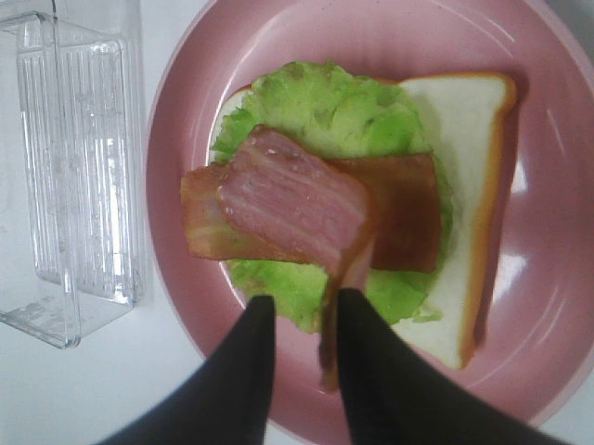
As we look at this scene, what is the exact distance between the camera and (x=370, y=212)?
0.168 m

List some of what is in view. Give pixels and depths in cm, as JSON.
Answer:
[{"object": "bacon strip", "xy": [297, 198], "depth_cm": 18.8}, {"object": "lettuce", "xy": [334, 111], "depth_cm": 18.0}]

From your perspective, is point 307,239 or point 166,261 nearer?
point 307,239

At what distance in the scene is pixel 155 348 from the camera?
30.4 cm

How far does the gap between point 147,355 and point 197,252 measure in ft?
0.418

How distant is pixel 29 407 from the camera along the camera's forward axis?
409 millimetres

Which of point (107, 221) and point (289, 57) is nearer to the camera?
point (289, 57)

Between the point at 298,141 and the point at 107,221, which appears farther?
the point at 107,221

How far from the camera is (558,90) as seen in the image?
14.8cm

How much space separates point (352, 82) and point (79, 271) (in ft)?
0.844

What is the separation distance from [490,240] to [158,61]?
20.3 centimetres

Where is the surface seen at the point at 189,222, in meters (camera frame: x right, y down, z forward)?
(-0.052, 0.009, 0.224)

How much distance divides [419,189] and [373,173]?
1.9cm

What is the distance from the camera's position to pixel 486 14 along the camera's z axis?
6.22 inches

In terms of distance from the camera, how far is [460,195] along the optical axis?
0.534 ft

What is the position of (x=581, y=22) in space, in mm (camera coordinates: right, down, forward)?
(97, -62, 159)

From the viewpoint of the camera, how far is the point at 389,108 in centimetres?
16.7

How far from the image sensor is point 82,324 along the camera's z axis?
28.8 cm
